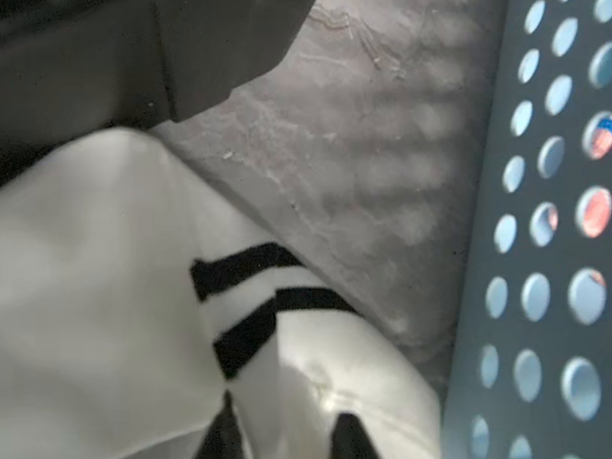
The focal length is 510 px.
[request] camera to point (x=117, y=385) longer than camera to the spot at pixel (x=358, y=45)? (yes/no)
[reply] No.
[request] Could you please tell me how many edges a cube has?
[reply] A cube has twelve edges.
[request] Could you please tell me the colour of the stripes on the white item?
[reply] They are black.
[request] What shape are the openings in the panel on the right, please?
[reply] The openings are rounded, looking like circles or ovals.
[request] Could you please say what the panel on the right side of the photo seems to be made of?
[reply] It seems to be made of plastic.
